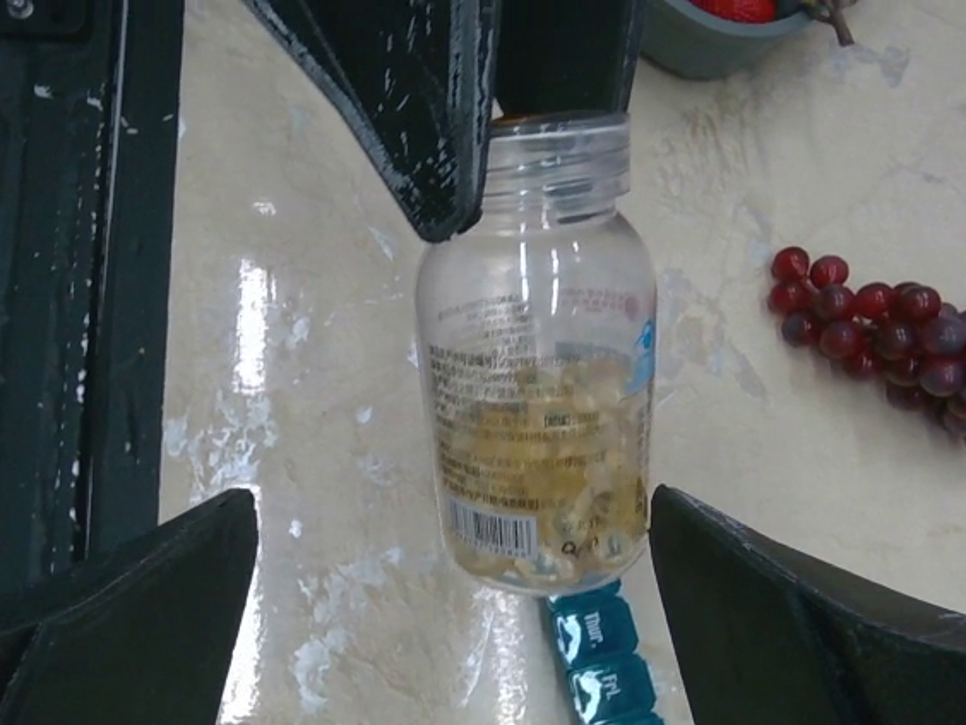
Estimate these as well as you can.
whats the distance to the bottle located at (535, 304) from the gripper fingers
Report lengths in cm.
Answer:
I'd put it at 5.1 cm.
